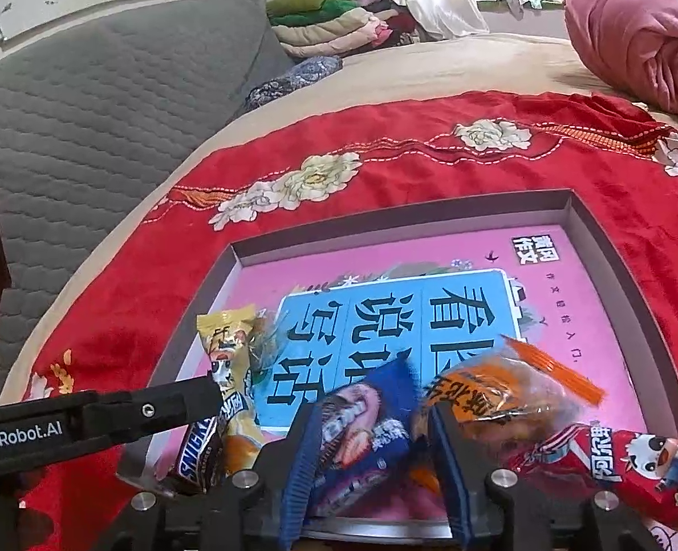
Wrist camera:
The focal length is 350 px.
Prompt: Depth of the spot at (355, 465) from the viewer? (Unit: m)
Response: It's roughly 0.12 m from the lens.

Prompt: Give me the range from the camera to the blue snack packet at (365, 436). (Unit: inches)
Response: Roughly 5 in from the viewpoint.

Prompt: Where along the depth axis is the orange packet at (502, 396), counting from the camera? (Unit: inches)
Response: Maybe 5 in.

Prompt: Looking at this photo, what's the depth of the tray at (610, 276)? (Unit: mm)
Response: Looks like 166 mm.

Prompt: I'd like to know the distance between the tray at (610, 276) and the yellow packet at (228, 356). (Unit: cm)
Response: Estimated: 23 cm.

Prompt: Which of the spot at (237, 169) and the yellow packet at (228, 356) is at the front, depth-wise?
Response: Going with the yellow packet at (228, 356).

